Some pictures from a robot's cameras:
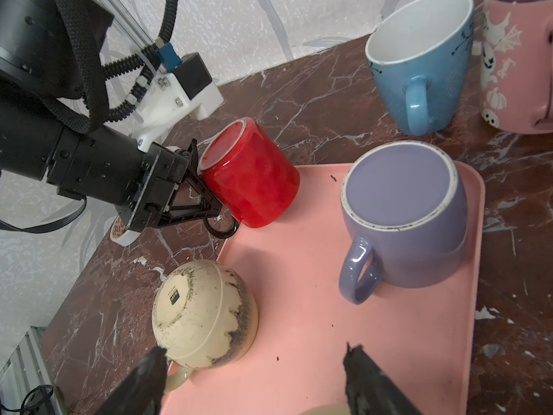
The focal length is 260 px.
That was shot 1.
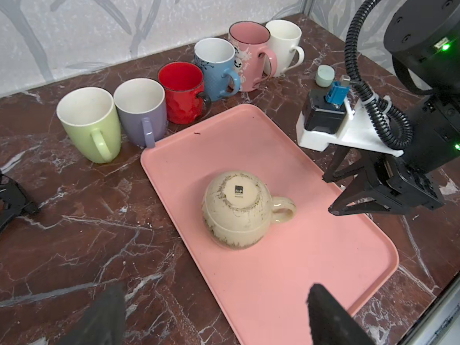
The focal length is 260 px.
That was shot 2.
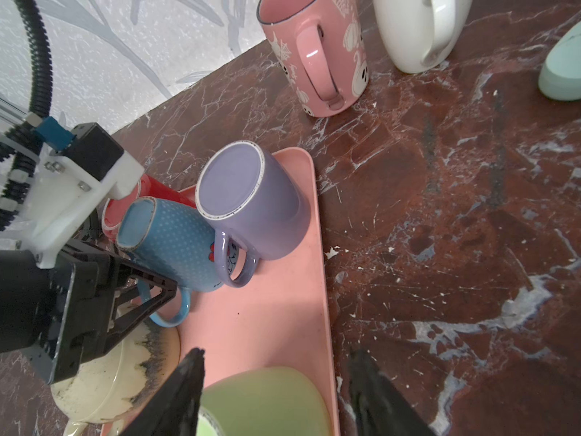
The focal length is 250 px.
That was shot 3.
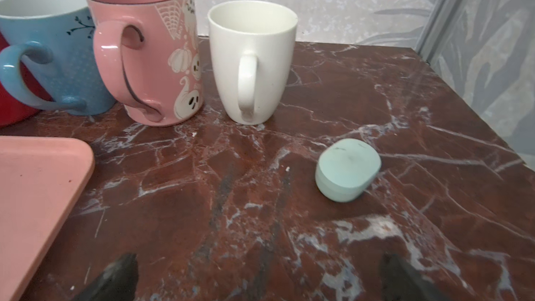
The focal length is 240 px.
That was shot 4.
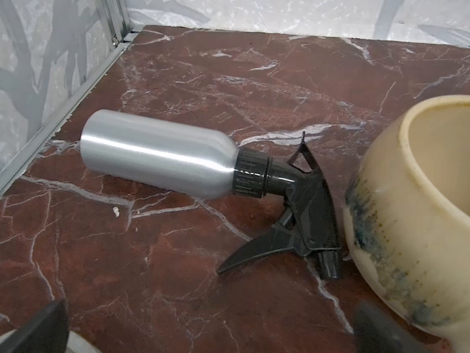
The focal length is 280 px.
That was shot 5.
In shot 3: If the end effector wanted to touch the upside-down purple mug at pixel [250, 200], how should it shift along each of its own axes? 2 centimeters left, 2 centimeters up and 11 centimeters forward in the hand's frame.
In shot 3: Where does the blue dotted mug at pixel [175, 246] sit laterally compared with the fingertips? 9 centimeters left, more or less.
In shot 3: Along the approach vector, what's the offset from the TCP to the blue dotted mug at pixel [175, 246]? 13 centimeters from the fingertips.
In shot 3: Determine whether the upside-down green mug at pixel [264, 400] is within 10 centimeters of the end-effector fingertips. Yes.
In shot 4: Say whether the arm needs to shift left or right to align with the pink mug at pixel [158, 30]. Pretty sure it's left.
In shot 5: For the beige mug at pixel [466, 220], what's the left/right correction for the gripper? About 9 centimeters right, I think.
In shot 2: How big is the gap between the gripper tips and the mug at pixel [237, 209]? 24 centimeters from the fingertips.
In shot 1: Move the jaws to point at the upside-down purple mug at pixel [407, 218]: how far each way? Slide 10 centimeters right and 1 centimeter up.
